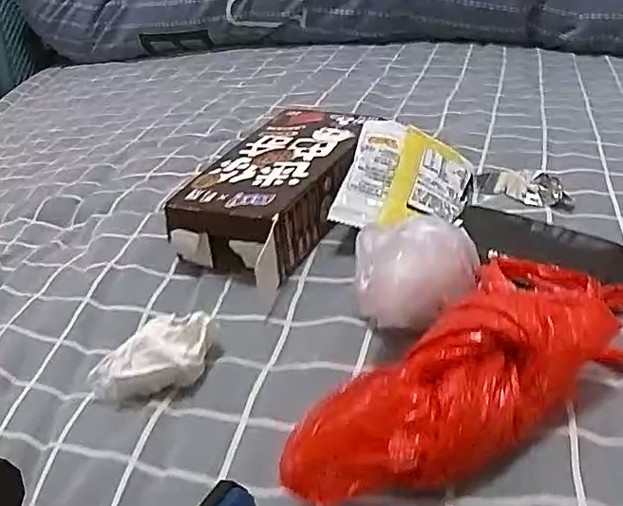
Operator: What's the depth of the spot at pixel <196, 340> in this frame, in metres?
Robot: Roughly 0.291 m
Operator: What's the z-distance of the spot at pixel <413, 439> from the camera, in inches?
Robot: Roughly 7.6 in
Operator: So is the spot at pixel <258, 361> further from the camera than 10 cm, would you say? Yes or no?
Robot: Yes
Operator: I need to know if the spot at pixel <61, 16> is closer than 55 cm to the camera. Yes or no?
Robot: No
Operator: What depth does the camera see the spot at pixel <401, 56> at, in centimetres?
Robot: Roughly 79.1 cm
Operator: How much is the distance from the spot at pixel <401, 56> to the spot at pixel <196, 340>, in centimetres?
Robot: Roughly 61.8 cm
